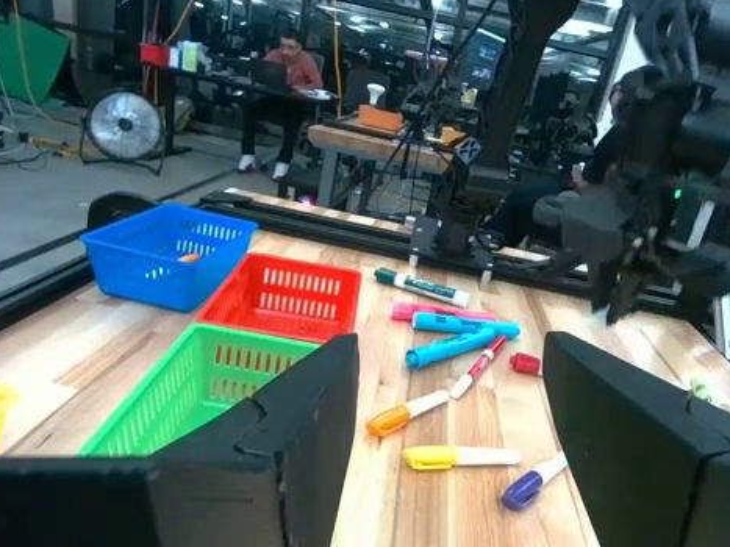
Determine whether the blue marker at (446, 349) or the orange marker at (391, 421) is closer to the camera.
the orange marker
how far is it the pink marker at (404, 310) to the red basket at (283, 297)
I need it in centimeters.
13.2 cm
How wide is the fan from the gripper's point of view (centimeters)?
52.6 cm
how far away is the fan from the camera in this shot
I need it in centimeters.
350.7 cm
